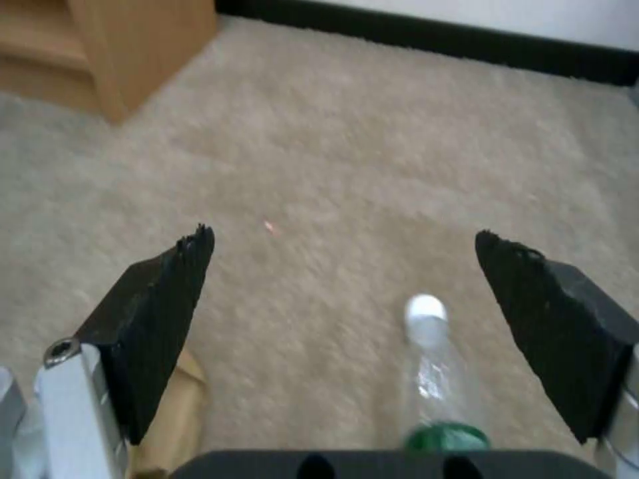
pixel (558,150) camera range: 49.3 centimeters.
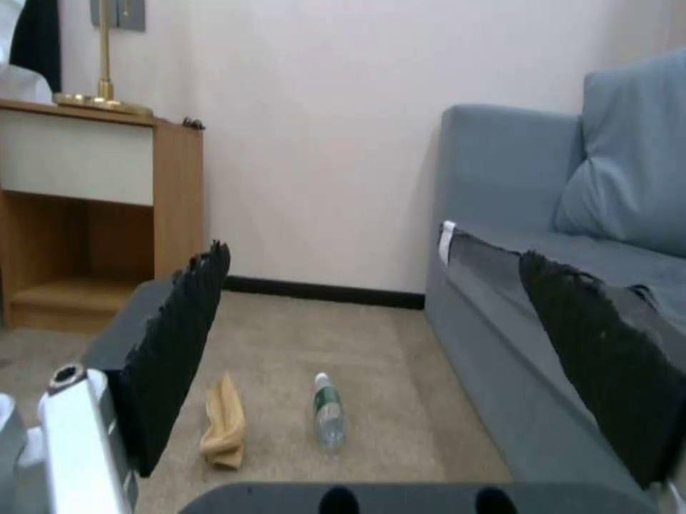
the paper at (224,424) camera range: 60.2 centimeters.
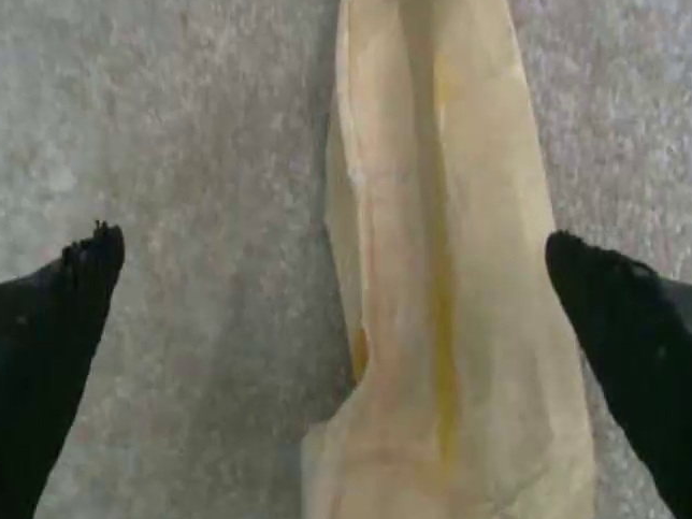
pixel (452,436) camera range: 16.6 centimeters.
